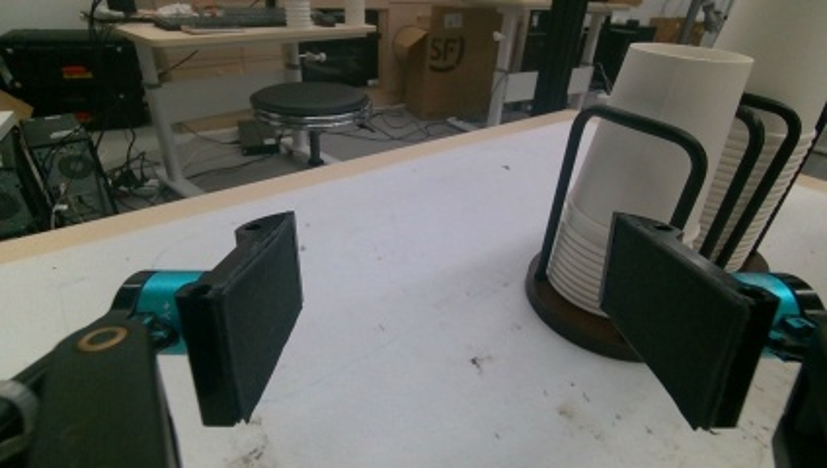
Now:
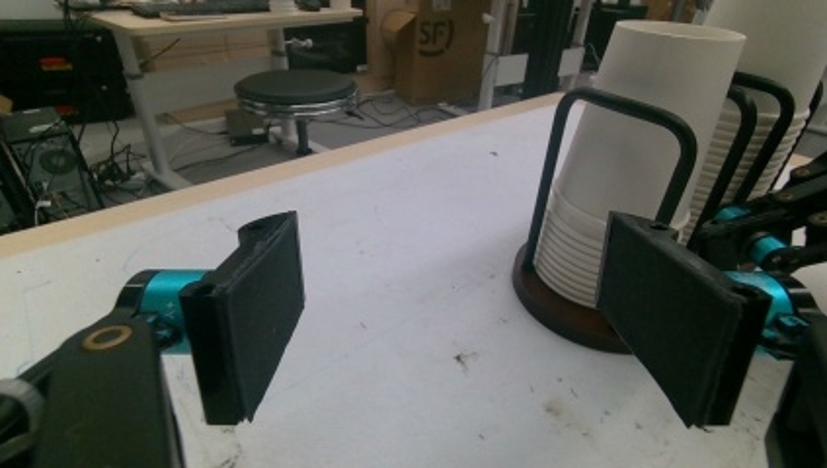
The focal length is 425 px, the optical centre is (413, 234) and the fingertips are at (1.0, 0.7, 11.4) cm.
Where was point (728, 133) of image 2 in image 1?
[736, 151]
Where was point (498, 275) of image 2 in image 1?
[511, 284]
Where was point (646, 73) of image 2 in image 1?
[658, 92]
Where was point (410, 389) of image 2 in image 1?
[428, 388]
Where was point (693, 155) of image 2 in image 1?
[703, 170]
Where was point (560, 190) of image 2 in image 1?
[574, 202]
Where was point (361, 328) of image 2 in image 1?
[380, 330]
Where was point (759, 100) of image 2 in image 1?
[767, 120]
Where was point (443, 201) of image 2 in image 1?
[457, 212]
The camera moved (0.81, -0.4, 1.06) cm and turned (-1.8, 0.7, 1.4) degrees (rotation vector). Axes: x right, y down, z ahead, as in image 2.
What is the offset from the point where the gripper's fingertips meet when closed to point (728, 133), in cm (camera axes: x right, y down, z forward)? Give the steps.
Match in image 1: (736, 151)
Lens distortion: small
Corrected for the turn = (736, 151) rotated by (1.8, -0.7, -1.4) degrees = (728, 130)
Disparity in y = 130 - 133 = -3 px, too small to triangulate
Depth ≈ 23.6 cm
Right of the camera ≈ 17.7 cm
Down from the camera ≈ -5.7 cm
From the fingertips = (right, down, depth) - fingertips = (17.7, -5.7, 23.6) - (1.0, 0.7, 11.4) = (16.7, -6.4, 12.2) cm
Between the fingers? no
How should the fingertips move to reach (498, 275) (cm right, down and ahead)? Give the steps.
Match in image 1: (511, 284)
Lens distortion: small
Corrected for the turn = (511, 284) rotated by (1.8, -0.7, -1.4) degrees = (506, 268)
Disparity in x = 506 - 498 = 8 px, too small to triangulate
Depth ≈ 28.4 cm
Right of the camera = (x - centre x) × depth / focal length = (498 - 413) × 28.4 / 425 = 5.7 cm
Down from the camera = (y - centre y) × depth / focal length = (275 - 234) × 28.4 / 425 = 2.7 cm
From the fingertips = (right, down, depth) - fingertips = (5.7, 2.7, 28.4) - (1.0, 0.7, 11.4) = (4.7, 2.0, 17.0) cm
Between the fingers? no
